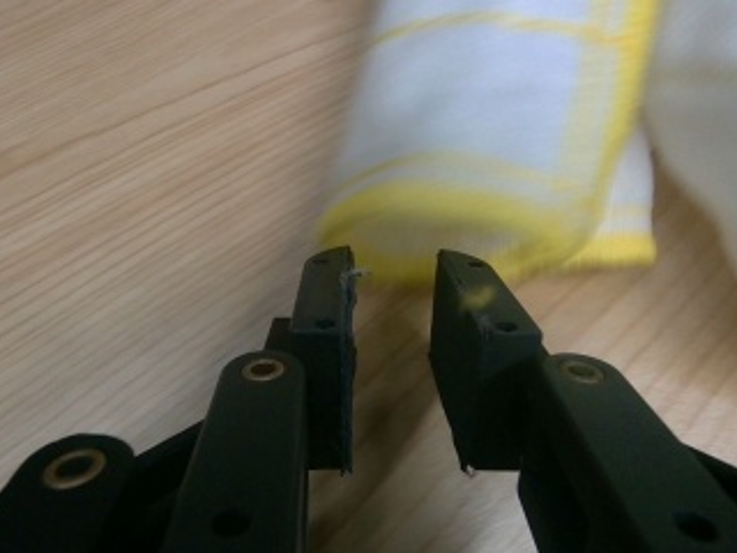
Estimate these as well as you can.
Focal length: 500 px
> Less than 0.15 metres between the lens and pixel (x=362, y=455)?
Yep
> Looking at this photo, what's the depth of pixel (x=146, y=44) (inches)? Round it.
~6 inches
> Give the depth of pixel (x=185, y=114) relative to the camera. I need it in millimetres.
~135 millimetres
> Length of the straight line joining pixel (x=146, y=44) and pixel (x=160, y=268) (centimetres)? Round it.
~8 centimetres
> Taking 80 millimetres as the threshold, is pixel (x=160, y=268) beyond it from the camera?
Yep
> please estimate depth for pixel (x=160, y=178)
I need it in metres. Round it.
~0.12 metres
